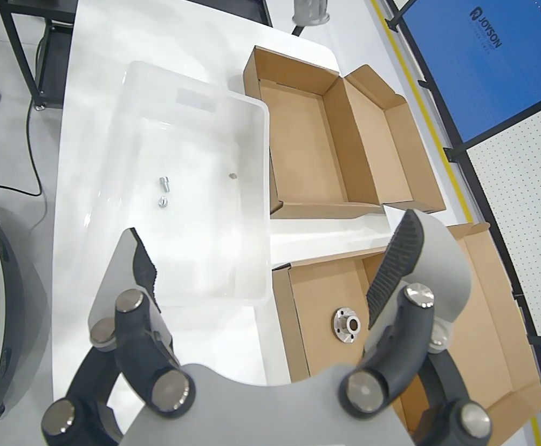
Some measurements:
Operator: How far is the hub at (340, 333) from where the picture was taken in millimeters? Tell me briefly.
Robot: 427 mm, roughly.
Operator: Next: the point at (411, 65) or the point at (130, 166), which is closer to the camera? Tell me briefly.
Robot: That's the point at (130, 166).
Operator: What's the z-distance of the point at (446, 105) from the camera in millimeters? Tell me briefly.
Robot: The camera is 2055 mm from the point at (446, 105).
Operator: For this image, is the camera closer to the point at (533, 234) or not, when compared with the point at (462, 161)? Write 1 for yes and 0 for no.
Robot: 1
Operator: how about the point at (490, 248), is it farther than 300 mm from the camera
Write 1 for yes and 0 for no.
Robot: 1
